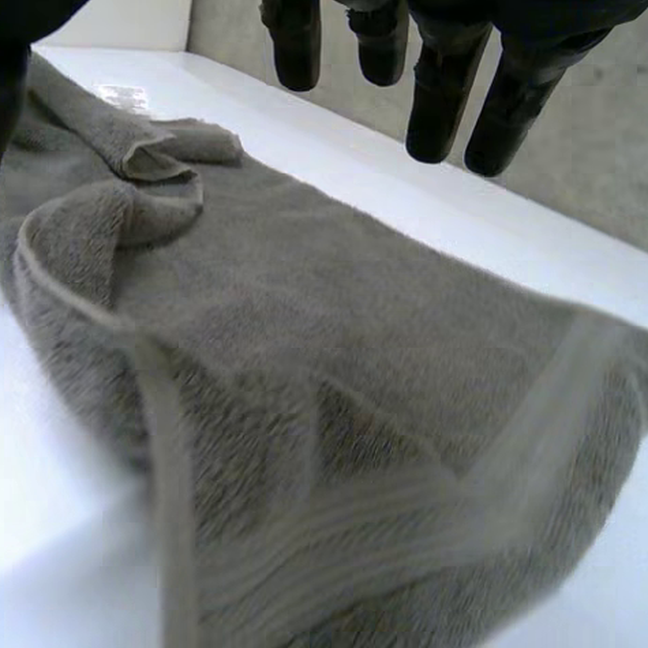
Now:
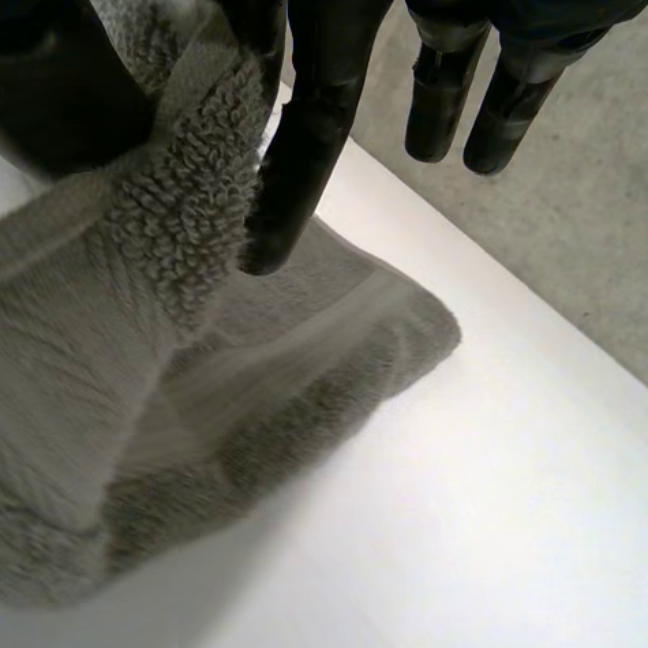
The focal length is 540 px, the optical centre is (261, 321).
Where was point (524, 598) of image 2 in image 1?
out of view
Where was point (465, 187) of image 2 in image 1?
[630, 203]
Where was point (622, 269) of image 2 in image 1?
out of view
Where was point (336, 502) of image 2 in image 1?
[620, 573]
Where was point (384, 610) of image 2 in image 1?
out of view
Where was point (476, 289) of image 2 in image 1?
out of view
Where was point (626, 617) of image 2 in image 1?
out of view
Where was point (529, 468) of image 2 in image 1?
out of view
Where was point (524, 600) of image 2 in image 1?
out of view
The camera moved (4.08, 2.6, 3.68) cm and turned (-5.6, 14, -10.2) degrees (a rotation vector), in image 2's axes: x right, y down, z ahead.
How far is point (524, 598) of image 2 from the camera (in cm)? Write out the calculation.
Match in image 1: out of view, so can't triangulate
Depth by eye ≈ 24.3 cm
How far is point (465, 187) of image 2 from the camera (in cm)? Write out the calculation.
Match in image 1: (630, 203)
Lens distortion: small
Without the rotation = (630, 203) rotated by (5.6, -14, 10.2) degrees = (484, 215)
Shift in y = 215 − 187 = 28 px
Pixels from centre = 215 − 321 = -106 px
Depth = (focal length × move down − pixels from centre × move ahead) / shift = (540 × 2.6 − (-106) × 3.68) / 28 = (1404 − (-390.08)) / 28 = 1794.08 / 28 = 64.1 cm
